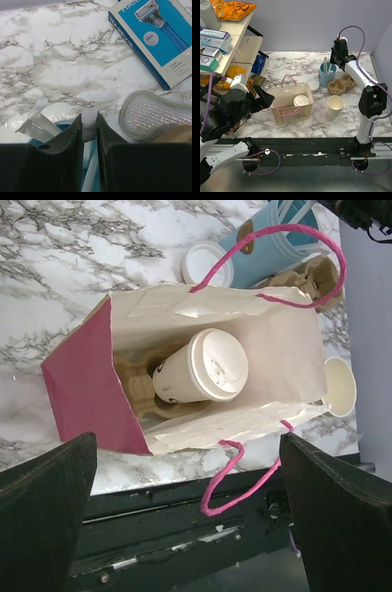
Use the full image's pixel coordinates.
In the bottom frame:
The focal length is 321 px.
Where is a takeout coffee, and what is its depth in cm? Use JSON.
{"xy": [200, 367], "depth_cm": 36.0}
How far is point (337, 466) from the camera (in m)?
0.100
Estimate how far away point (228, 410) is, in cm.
39.4
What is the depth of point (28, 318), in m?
0.412
